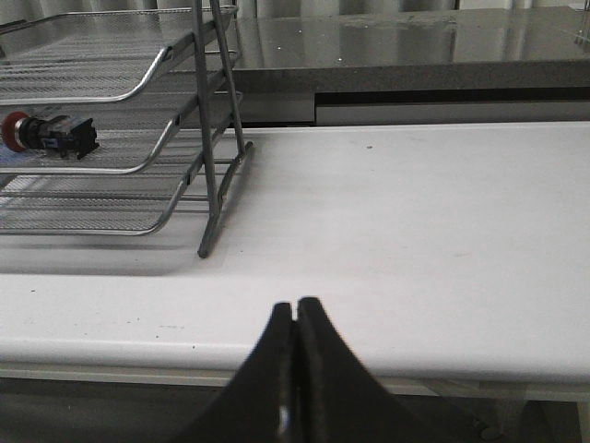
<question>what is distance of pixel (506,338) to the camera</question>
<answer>13.2 in</answer>
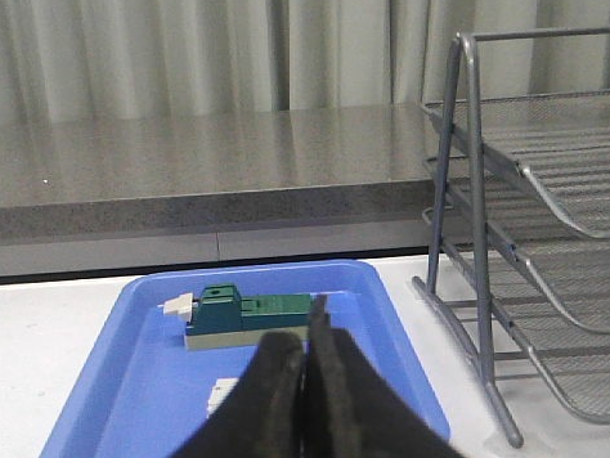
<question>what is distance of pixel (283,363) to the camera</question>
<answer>4.1 in</answer>
